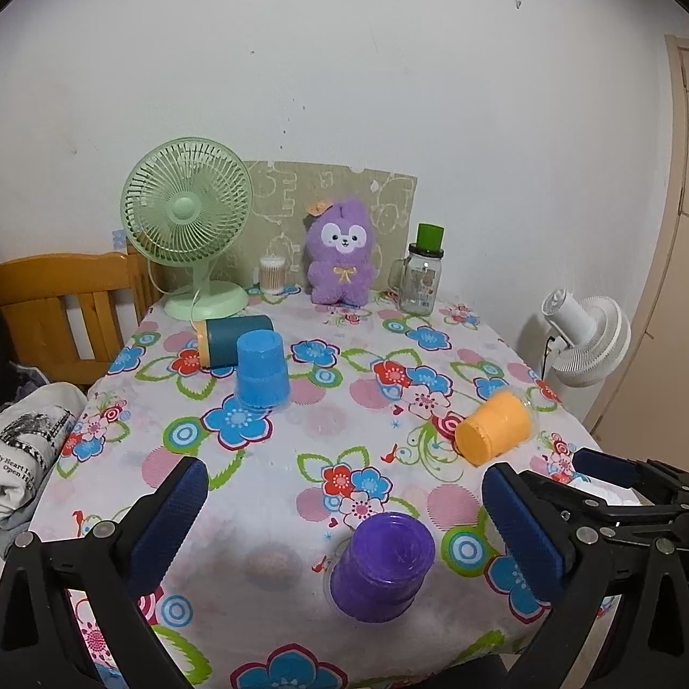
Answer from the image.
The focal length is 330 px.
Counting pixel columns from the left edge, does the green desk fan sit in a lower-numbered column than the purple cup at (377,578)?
yes
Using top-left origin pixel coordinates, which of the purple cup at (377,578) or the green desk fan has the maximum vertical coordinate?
the purple cup
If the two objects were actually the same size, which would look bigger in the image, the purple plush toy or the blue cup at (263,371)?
the blue cup
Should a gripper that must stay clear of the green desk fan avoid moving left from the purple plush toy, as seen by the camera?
yes
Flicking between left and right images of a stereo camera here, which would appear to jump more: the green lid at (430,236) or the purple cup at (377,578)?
the purple cup
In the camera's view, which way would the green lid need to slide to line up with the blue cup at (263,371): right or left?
left
